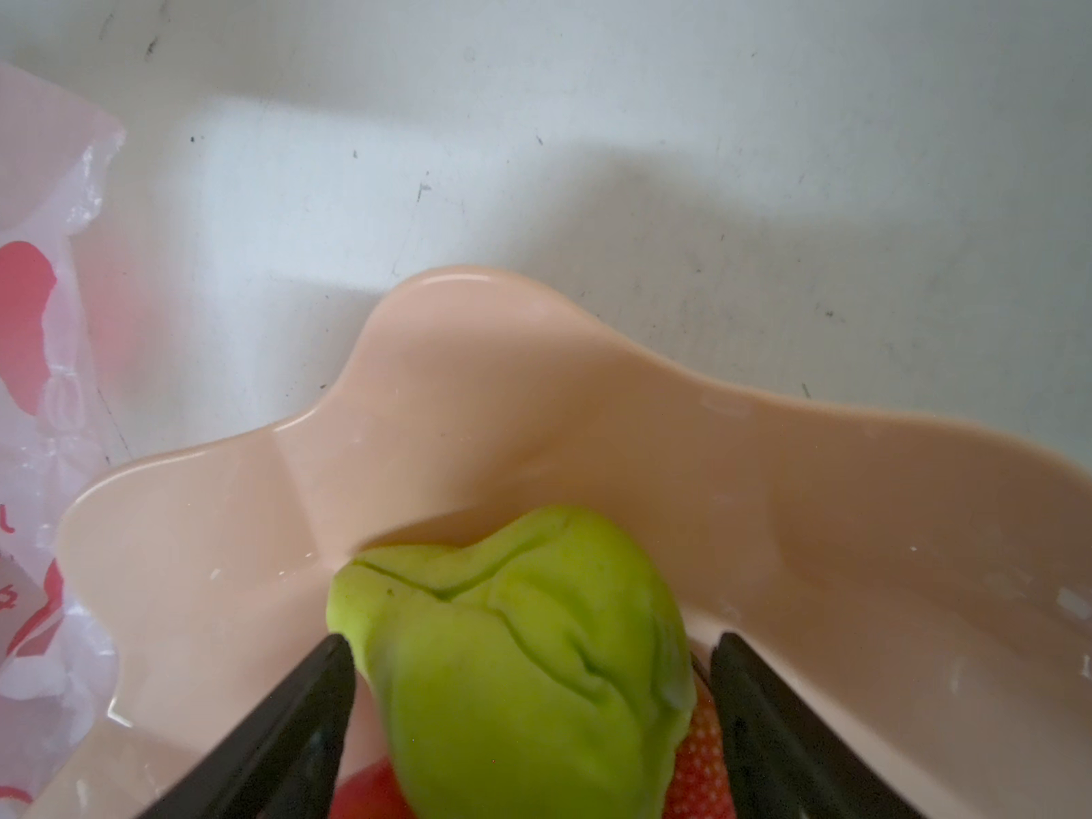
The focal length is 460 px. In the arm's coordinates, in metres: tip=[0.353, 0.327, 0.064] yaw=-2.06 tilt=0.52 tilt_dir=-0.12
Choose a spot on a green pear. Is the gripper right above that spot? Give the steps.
Green pear: at (536, 639)
Where the gripper would land: (527, 660)
Offset right in the picture: about 0.004 m
Offset up in the picture: about 0.010 m
Picture right, in the arm's axes = (cos(yaw), sin(yaw)) = (cos(-2.06), sin(-2.06)) = (-0.470, -0.883)
Picture up, in the arm's axes = (-sin(yaw), cos(yaw)) = (0.883, -0.470)
Move = offset right * picture right + offset up * picture up = 0.004 * (-0.470, -0.883) + 0.010 * (0.883, -0.470) = (0.007, -0.008) m
Target = tip + move = (0.353, 0.327) + (0.007, -0.008) = (0.360, 0.319) m
Length of the move = sqrt(0.007^2 + (-0.008)^2) = 0.011 m
Lined up (within 0.02 m)? 0.011 < 0.02, so yes
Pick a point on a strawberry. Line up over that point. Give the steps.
Strawberry: at (703, 766)
Where the gripper would land: (527, 660)
Offset right in the picture: about 0.037 m
Offset up in the picture: about -0.028 m
Picture right, in the arm's axes = (cos(yaw), sin(yaw)) = (cos(-2.06), sin(-2.06)) = (-0.470, -0.883)
Picture up, in the arm's axes = (-sin(yaw), cos(yaw)) = (0.883, -0.470)
Move = offset right * picture right + offset up * picture up = 0.037 * (-0.470, -0.883) + (-0.028) * (0.883, -0.470) = (-0.042, -0.020) m
Target = tip + move = (0.353, 0.327) + (-0.042, -0.020) = (0.311, 0.307) m
Length of the move = sqrt((-0.042)^2 + (-0.020)^2) = 0.047 m
Lined up to begin with (within 0.02 m)? 0.047 >= 0.02, so no
